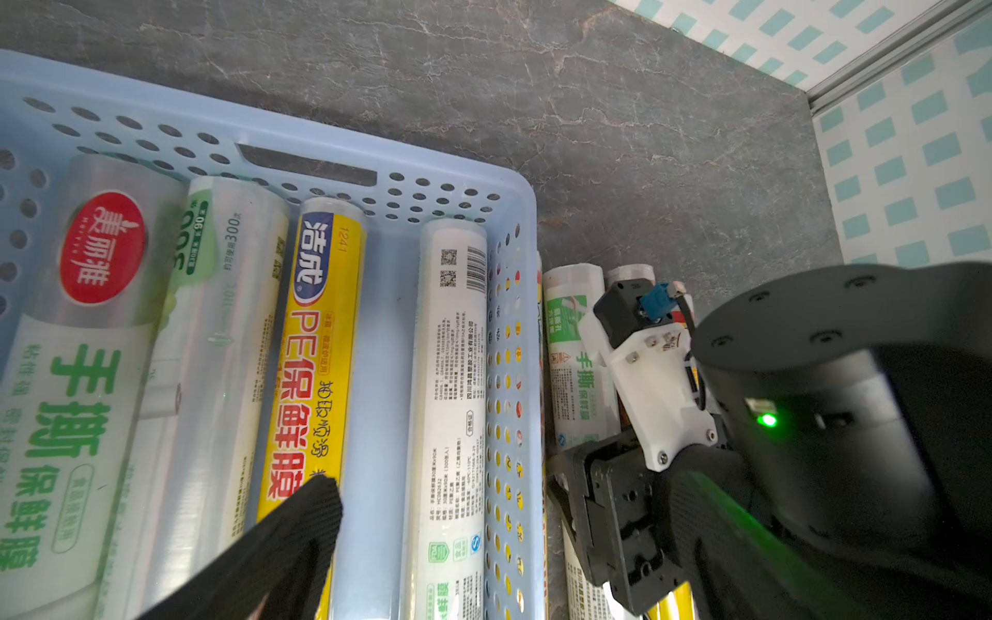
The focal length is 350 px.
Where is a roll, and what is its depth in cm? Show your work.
Position in the image: (446, 468)
Edge pixels: (411, 419), (484, 420)
Apparent size = √((484 − 411)² + (420 − 419)²) = 73 px
Physical size ≈ 4.4 cm
Distance from the camera = focal length × physical size / apparent size = 350 × 4.4 / 73 = 21.1 cm
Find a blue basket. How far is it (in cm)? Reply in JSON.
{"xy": [146, 114], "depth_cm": 15.5}
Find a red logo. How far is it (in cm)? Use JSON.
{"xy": [105, 235], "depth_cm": 16.3}
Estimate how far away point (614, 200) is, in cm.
35.0
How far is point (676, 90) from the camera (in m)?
0.424
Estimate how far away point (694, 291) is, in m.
0.365
